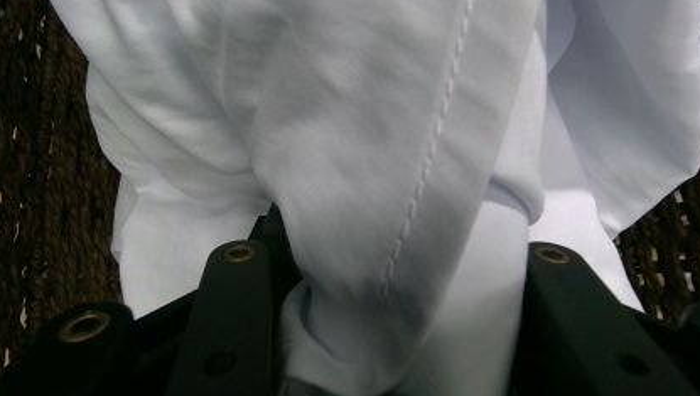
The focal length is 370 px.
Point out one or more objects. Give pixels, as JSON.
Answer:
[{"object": "cloth", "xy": [375, 122]}]

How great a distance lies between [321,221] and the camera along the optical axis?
0.07 metres

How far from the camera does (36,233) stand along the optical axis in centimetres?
14.2

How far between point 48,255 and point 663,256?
0.28 meters

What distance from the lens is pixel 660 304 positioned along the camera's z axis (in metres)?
0.18

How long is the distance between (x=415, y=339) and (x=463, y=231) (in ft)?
0.07

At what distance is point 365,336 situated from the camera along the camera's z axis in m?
0.07

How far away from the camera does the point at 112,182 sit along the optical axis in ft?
0.49

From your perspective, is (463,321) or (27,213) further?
(27,213)

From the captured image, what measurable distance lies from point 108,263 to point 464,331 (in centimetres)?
14.3

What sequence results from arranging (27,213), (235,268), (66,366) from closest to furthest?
(66,366), (235,268), (27,213)

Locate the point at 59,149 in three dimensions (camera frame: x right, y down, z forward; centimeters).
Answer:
(-11.9, -2.0, 14.8)

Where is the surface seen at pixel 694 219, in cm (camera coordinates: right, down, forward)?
(17.5, 1.1, 18.4)

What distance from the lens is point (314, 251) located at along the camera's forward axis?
67mm

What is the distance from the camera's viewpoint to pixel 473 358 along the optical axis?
6.4 cm

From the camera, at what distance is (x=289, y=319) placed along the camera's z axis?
0.231 ft

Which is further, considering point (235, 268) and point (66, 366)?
point (235, 268)

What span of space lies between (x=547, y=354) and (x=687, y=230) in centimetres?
18.5
